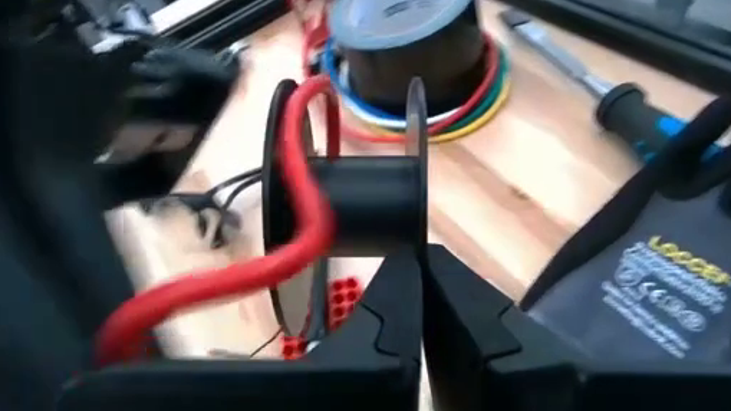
Which of point (530, 165) or the black spool near (375, 191) is the shorter distance from the camera? -> black spool near (375, 191)
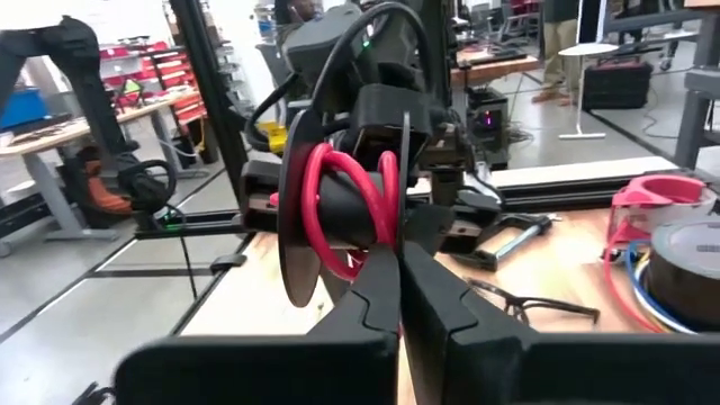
Which of point (375, 273) or point (459, 56) is the shorter distance from the camera? -> point (375, 273)
